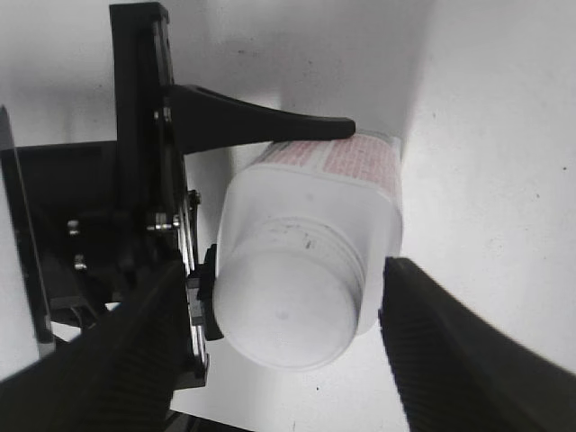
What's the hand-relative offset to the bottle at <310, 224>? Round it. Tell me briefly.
Estimate: 1 cm right, 2 cm up and 0 cm forward.
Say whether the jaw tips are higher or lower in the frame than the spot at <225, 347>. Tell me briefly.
The jaw tips are higher in the frame.
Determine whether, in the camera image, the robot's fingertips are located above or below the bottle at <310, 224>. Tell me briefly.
The robot's fingertips appear below the bottle at <310, 224> in the camera image.
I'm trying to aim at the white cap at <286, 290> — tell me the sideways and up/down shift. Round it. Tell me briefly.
Just 0 cm right and 1 cm up.
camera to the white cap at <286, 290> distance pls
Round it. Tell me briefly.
Around 11 cm.
